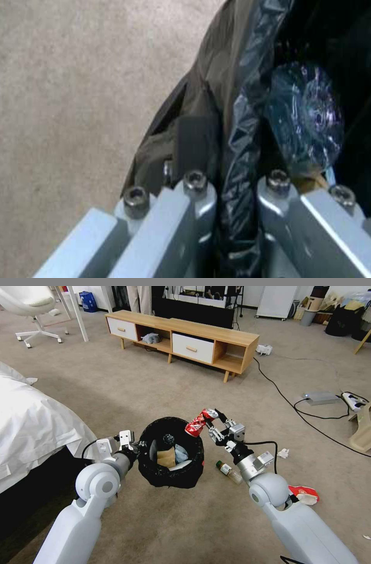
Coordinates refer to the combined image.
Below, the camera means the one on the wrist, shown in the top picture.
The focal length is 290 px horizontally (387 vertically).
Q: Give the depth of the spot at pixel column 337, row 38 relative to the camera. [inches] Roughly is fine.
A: It's roughly 7 in from the lens.
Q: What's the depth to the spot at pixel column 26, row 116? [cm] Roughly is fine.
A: Depth: 50 cm.
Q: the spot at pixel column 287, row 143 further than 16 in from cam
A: no
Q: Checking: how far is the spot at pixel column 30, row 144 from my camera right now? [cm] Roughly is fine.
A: Roughly 49 cm.
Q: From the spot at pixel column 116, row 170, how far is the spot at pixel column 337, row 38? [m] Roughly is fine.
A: approx 0.41 m
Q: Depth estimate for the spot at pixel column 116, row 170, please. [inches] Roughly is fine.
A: 20 in, roughly.
